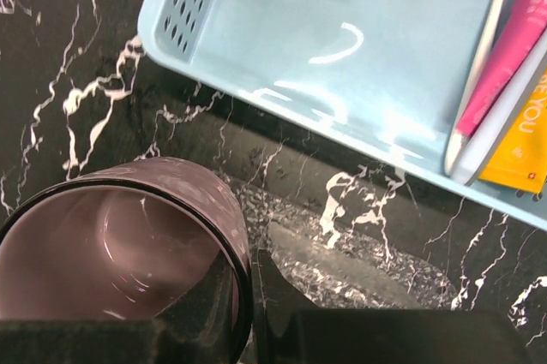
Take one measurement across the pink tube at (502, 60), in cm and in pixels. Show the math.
True size ≈ 2.1 cm
Endpoints: (490, 53), (516, 70)
Size in the image = √((516 - 490)² + (70 - 53)²) = 31 px
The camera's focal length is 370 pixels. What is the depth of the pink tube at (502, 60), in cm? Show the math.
Depth = focal length · true size / size in the image = 370 · 2.1 / 31 = 25.1 cm
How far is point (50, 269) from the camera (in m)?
0.143
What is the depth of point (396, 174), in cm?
29.6
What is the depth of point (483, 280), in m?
0.310
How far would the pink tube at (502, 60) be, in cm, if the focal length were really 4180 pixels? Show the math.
Depth = focal length · true size / size in the image = 4180 · 2.1 / 31 = 283.2 cm
